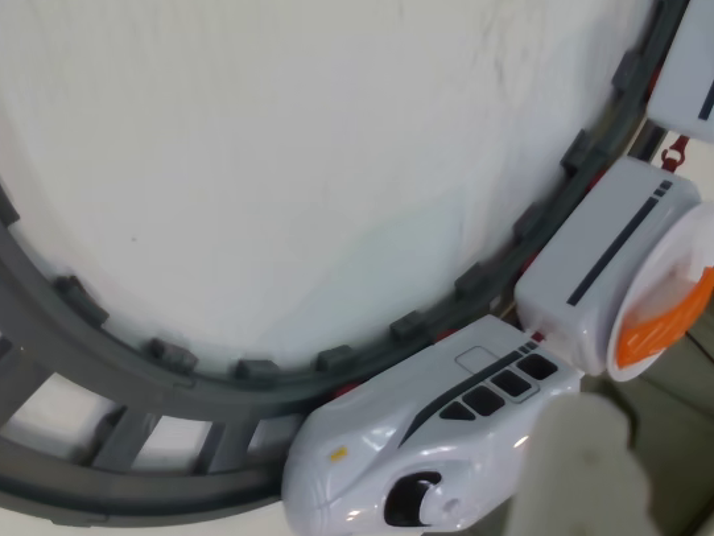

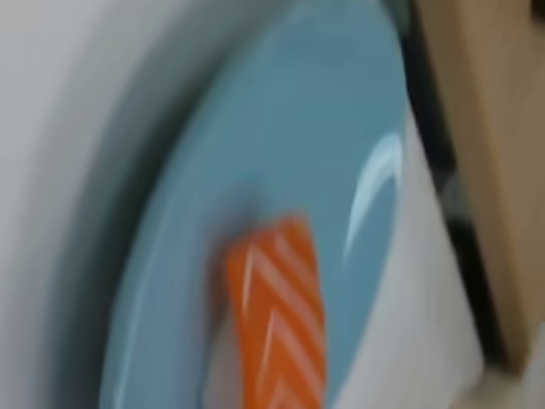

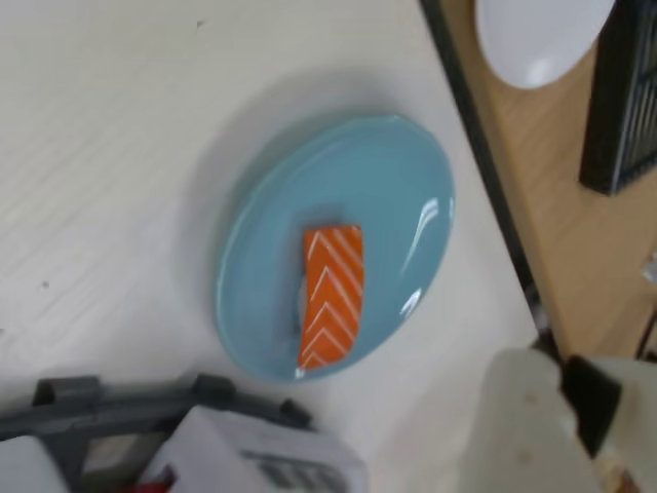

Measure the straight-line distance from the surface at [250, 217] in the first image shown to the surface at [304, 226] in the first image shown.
0.017 metres

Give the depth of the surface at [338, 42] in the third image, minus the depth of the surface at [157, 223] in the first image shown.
0.031 metres

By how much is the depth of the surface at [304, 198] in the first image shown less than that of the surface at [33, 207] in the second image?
0.020 metres

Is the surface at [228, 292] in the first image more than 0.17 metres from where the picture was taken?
no

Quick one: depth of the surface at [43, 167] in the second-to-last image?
0.138 metres

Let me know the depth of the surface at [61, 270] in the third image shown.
0.101 metres

